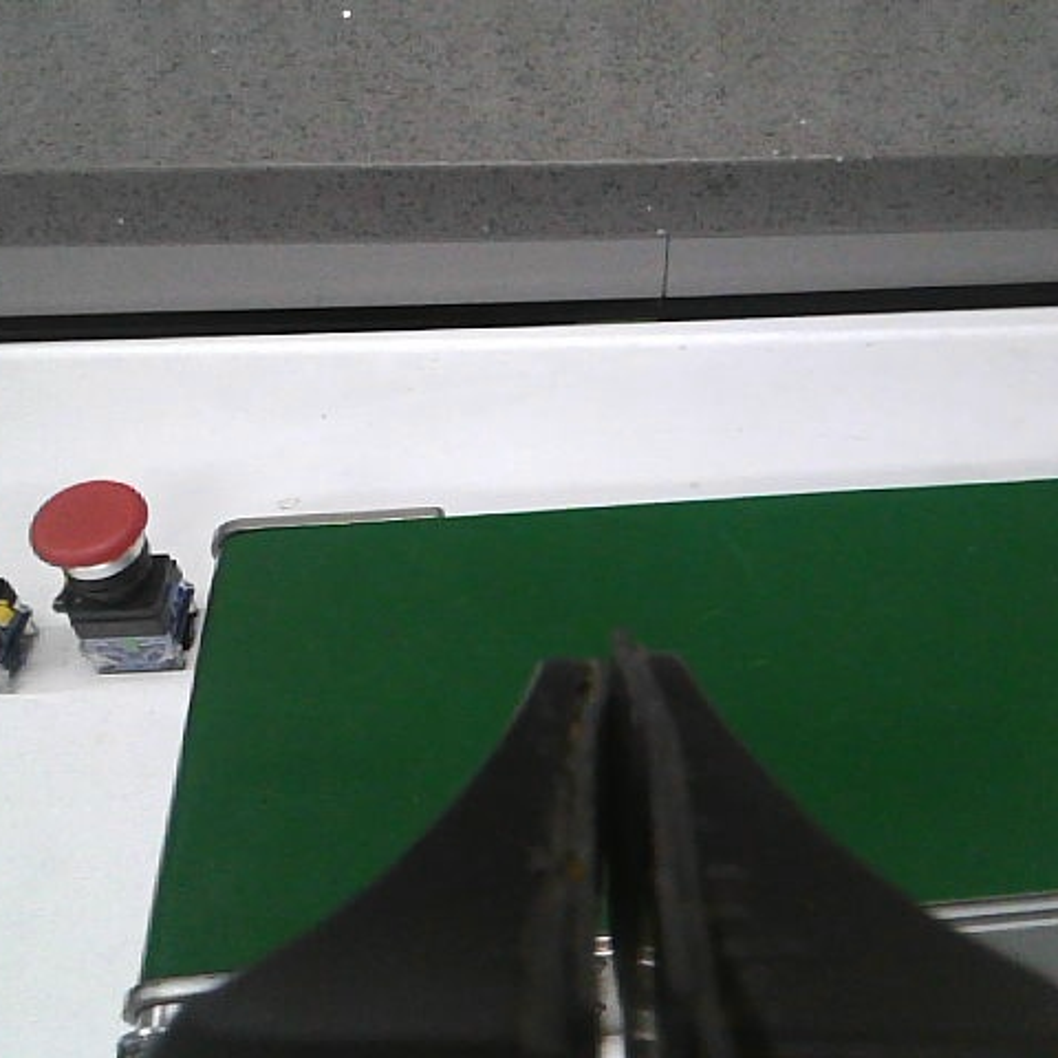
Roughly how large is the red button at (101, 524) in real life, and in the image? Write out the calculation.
Real span ~ 3.7 cm
Endpoints: (31, 524), (144, 524)
Span in the image = 144 - 31 = 113 px
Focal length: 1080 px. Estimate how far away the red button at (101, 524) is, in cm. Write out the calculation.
Depth = focal length * real span / span in the image = 1080 * 3.7 / 113 = 35.4 cm
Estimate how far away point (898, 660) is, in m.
0.348
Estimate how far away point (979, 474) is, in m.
0.497
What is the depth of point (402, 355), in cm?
54.5
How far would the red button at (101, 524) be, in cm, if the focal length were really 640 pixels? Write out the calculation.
Depth = focal length * real span / span in the image = 640 * 3.7 / 113 = 21.0 cm
